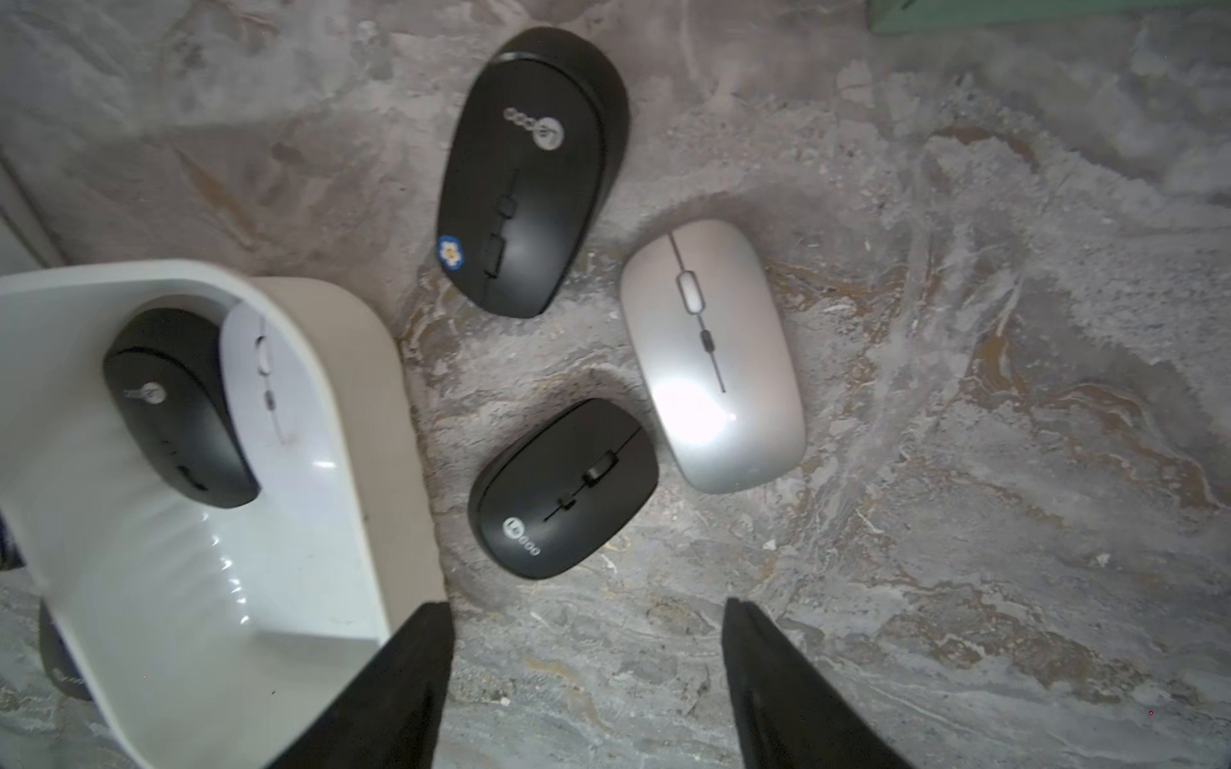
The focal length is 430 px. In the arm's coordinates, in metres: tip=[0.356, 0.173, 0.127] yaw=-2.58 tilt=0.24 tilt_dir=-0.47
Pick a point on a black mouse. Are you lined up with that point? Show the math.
Black mouse: at (540, 137)
Going straight down, the gripper lands at: (622, 442)
Offset right in the picture ≈ -0.030 m
Offset up in the picture ≈ 0.111 m
Picture right, in the arm's axes = (cos(yaw), sin(yaw)) = (cos(-2.58), sin(-2.58)) = (-0.846, -0.533)
Picture up, in the arm's axes = (-sin(yaw), cos(yaw)) = (0.533, -0.846)
Move = offset right × picture right + offset up × picture up = -0.030 × (-0.846, -0.533) + 0.111 × (0.533, -0.846) = (0.085, -0.078) m
Target = tip + move = (0.356, 0.173) + (0.085, -0.078) = (0.441, 0.095) m
Distance to move = √(0.085² + (-0.078)²) = 0.115 m
Lined up (within 0.02 m)? 0.115 ≥ 0.02, so no
